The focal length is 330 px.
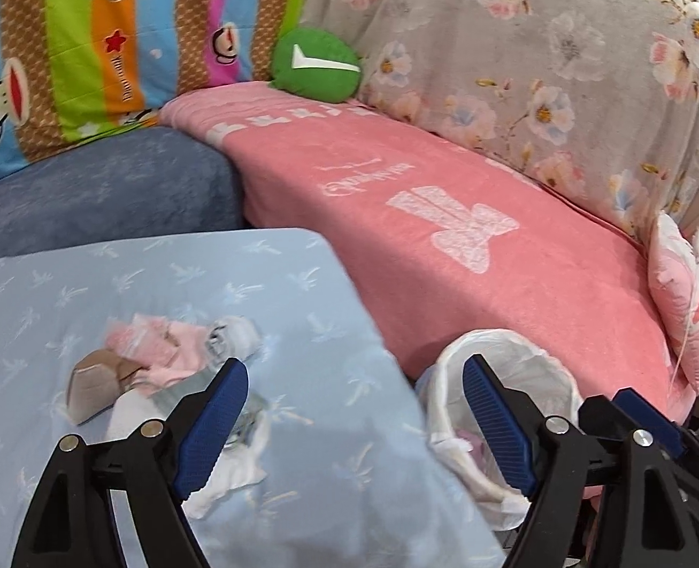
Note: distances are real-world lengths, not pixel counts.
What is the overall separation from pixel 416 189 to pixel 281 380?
1.558ft

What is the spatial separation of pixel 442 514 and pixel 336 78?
4.165ft

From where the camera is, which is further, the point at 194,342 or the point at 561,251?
the point at 561,251

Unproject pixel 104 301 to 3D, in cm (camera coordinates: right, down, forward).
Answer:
(-31.3, 2.5, 33.5)

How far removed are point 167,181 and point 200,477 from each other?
705 millimetres

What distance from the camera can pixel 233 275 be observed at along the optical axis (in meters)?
0.42

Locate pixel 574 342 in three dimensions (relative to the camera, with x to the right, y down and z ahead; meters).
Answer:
(0.339, 0.091, 0.409)

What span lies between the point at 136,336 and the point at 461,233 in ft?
1.70

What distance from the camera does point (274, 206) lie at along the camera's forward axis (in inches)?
25.90

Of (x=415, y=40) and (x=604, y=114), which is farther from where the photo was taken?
(x=415, y=40)

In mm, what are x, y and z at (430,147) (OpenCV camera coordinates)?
(231, -390, 864)

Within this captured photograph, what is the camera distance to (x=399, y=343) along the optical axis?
1.818 feet

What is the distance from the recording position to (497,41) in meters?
0.71

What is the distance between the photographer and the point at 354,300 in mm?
444

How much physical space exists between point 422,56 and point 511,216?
657 millimetres

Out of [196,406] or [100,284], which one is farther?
[100,284]

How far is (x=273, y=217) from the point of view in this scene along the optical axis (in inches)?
26.70

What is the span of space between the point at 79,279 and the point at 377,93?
3.694 feet

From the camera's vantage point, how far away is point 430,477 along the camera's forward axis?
276 mm

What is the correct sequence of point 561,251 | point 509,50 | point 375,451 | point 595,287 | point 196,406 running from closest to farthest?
point 196,406 → point 375,451 → point 595,287 → point 561,251 → point 509,50

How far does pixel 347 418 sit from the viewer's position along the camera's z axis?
31.4 centimetres

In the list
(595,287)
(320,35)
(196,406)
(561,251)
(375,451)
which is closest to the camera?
(196,406)

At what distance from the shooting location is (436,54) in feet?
2.78
